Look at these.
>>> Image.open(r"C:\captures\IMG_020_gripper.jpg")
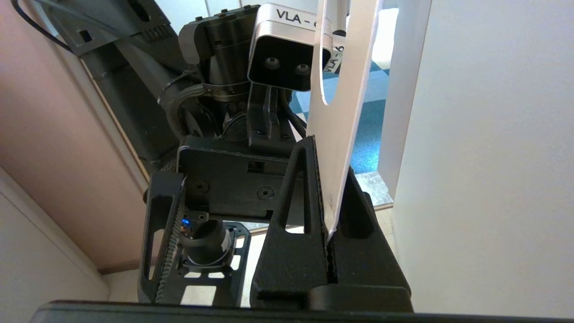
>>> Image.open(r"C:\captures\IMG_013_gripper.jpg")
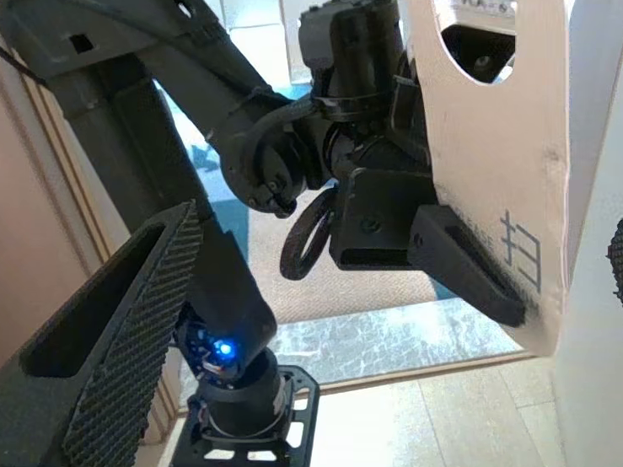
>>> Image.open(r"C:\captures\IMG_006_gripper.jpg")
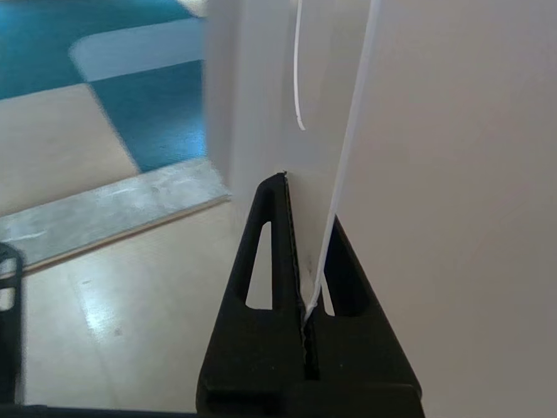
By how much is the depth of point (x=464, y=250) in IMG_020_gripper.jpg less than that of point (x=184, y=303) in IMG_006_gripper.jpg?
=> 544 mm
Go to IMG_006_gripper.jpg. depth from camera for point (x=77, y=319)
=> roughly 1032 mm
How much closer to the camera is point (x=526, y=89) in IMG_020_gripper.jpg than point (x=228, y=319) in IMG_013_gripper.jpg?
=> 141 mm
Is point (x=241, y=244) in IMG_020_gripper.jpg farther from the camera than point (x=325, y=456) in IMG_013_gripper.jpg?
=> no
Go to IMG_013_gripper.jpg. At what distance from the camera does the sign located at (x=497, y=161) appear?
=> roughly 183 mm
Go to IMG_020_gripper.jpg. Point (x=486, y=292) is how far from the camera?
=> roughly 483 mm
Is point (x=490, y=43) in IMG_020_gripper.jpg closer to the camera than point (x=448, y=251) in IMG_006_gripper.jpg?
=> no
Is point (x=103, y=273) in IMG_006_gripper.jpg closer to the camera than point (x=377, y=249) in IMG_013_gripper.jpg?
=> no
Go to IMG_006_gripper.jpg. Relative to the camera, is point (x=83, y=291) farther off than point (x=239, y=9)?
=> yes
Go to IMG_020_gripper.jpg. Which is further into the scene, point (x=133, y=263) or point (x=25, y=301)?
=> point (x=133, y=263)
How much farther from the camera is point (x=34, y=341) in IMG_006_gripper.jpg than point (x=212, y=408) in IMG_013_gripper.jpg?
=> 425 mm
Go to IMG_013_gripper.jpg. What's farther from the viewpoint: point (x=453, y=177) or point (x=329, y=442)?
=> point (x=329, y=442)
